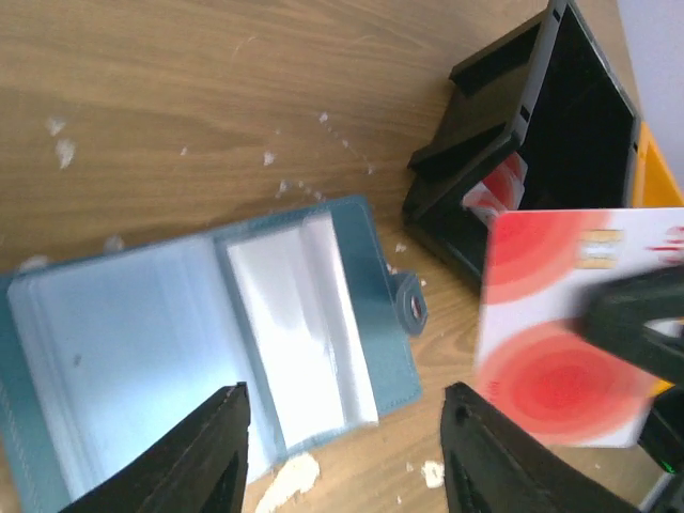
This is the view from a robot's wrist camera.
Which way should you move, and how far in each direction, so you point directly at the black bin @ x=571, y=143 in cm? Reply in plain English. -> For the TCP to aim directly at the black bin @ x=571, y=143, the required in-plane correction is 17.5 cm right and 1.6 cm up.
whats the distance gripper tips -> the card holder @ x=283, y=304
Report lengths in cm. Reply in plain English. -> The gap from the gripper tips to the card holder is around 8.6 cm.
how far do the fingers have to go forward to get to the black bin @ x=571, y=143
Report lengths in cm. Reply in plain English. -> To be level with the black bin @ x=571, y=143, the gripper must still advance 25.4 cm.
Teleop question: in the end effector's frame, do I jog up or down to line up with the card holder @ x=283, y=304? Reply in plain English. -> For pointing at the card holder @ x=283, y=304, the required vertical shift in the end effector's frame is down.
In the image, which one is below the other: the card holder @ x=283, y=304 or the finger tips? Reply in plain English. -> The finger tips appear below the card holder @ x=283, y=304 in the image.
